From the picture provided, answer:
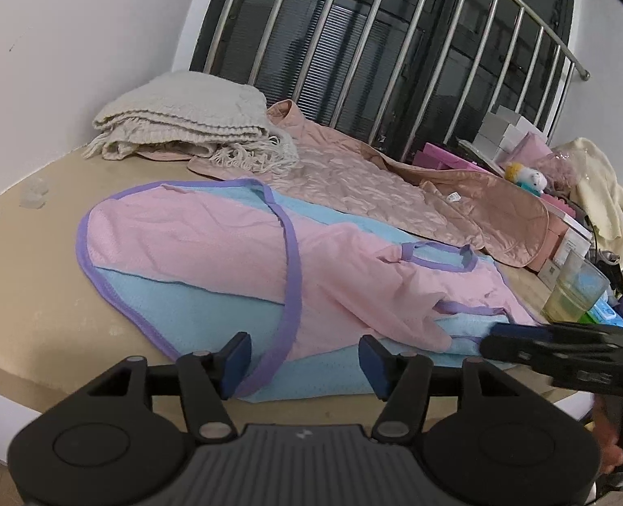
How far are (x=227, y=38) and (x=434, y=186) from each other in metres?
0.721

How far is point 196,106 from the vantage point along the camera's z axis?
15.83 inches

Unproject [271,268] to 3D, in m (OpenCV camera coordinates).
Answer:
(-0.032, 0.013, 0.243)

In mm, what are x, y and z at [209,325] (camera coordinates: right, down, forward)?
(-61, 43, 171)

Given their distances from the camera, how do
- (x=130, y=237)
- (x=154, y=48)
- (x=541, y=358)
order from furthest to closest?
(x=154, y=48) > (x=130, y=237) > (x=541, y=358)

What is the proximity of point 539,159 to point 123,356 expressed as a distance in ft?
2.895

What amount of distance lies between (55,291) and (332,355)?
18.6 centimetres

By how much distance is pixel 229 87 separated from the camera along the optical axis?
50.1 centimetres

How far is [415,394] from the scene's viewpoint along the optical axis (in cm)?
7.0

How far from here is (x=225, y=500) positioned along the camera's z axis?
1.48 inches

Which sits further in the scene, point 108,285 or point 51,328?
point 108,285

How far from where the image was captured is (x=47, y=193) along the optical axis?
231 millimetres

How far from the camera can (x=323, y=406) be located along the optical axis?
0.487 ft

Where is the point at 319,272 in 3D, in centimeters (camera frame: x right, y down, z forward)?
(0.7, 1.6, 25.5)

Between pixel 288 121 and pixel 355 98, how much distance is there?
0.817ft

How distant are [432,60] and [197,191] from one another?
90.1 centimetres

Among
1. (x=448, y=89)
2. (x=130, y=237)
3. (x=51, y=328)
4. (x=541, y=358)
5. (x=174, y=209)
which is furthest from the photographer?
(x=448, y=89)

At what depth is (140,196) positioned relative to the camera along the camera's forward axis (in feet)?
0.930

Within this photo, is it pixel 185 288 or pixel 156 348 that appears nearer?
pixel 156 348

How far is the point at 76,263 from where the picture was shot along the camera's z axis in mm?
170

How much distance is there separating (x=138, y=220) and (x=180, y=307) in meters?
0.121

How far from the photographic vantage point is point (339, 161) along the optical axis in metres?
0.703

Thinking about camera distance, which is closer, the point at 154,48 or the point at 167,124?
the point at 167,124
